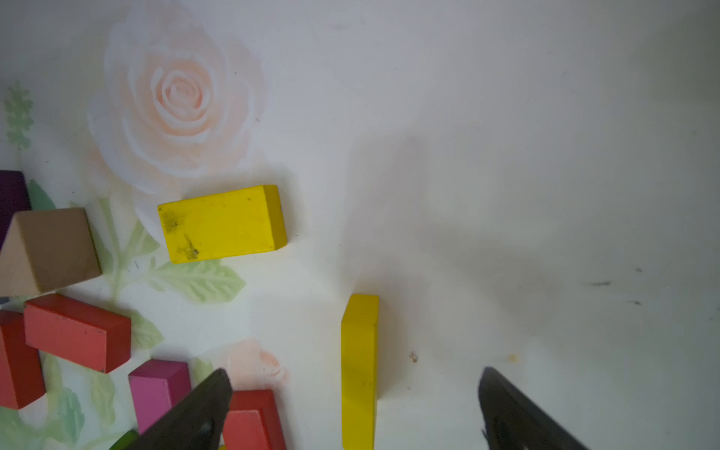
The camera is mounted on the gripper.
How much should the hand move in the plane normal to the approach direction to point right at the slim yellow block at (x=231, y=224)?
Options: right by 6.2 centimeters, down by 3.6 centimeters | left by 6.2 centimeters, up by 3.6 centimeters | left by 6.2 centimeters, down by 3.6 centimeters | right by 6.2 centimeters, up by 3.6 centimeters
left by 6.2 centimeters, up by 3.6 centimeters
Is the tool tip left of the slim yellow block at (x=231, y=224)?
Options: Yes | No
No
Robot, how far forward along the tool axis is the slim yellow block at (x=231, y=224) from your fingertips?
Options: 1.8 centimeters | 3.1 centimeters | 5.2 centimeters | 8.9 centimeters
5.2 centimeters
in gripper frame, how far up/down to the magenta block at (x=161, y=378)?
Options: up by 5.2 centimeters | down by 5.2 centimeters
down by 5.2 centimeters
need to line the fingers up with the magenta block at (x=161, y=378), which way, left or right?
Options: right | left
left
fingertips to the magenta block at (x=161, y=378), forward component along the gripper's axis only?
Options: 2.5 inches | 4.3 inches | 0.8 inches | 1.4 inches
1.4 inches
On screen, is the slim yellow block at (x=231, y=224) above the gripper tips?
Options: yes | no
yes
